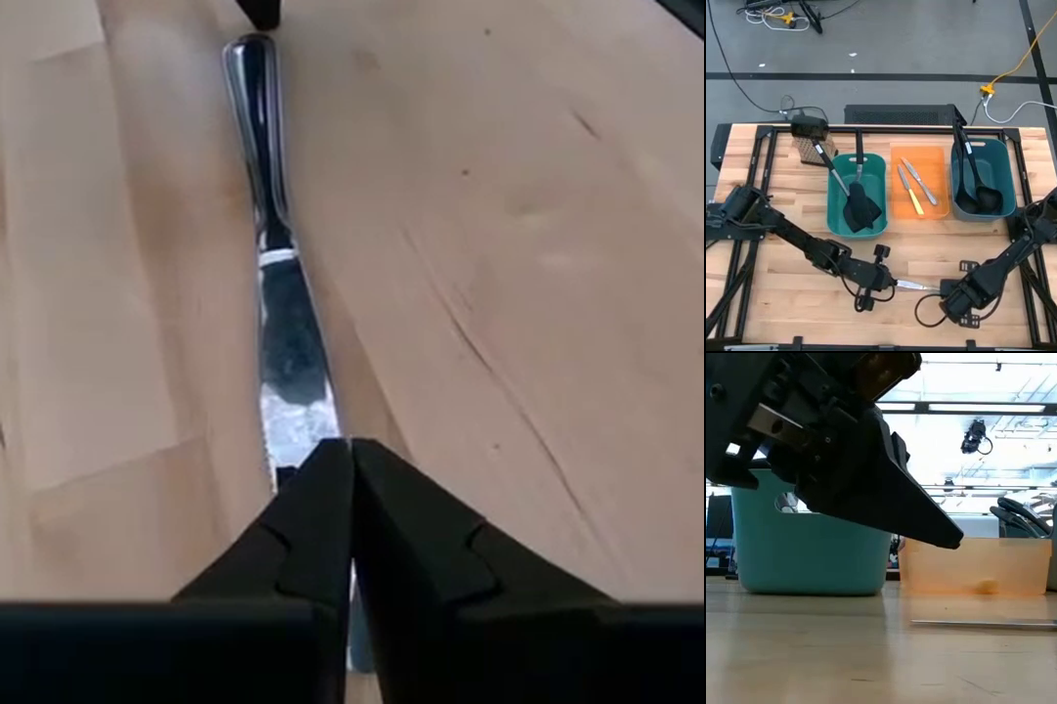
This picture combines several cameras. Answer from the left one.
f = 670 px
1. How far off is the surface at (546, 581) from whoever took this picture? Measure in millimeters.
63 millimeters
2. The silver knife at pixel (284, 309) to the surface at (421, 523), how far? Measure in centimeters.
10.8 centimeters
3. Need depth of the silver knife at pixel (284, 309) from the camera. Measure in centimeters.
17.5 centimeters
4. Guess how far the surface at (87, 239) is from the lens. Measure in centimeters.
19.7 centimeters
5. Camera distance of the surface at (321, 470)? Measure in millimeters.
91 millimeters
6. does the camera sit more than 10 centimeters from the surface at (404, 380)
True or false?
true
